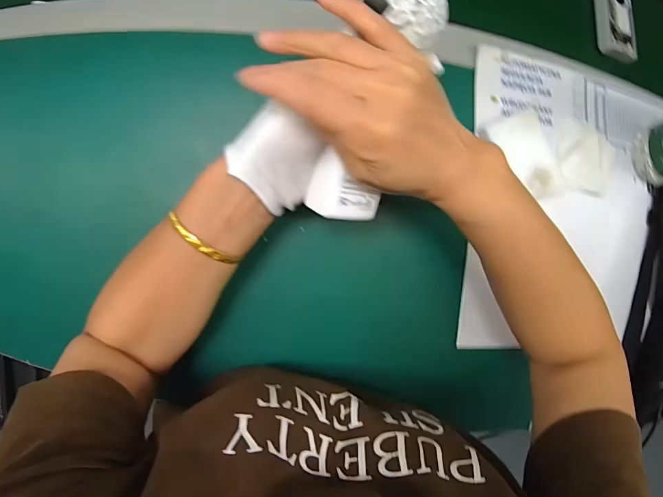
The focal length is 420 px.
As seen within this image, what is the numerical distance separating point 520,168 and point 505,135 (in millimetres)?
33

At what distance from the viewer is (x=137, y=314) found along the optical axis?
0.863 ft

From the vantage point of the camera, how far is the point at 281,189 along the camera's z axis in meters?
0.262

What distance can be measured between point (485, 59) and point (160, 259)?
32.9cm

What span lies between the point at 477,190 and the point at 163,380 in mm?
304

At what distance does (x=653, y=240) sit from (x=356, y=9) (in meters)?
0.413

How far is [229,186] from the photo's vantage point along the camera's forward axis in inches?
10.23

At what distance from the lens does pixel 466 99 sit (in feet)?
1.154

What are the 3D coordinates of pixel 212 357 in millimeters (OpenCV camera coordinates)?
(-103, 98, 352)

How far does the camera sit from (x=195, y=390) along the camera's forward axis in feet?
1.147

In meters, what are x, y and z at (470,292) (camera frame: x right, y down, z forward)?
(0.126, 0.040, 0.364)

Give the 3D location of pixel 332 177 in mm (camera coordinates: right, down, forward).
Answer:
(1, -44, 259)

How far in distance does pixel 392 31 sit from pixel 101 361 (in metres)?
0.271

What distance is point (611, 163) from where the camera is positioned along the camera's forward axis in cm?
36.4

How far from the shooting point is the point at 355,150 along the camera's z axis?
21.0 cm

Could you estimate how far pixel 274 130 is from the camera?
0.231 metres

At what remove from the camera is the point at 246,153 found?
0.788 ft
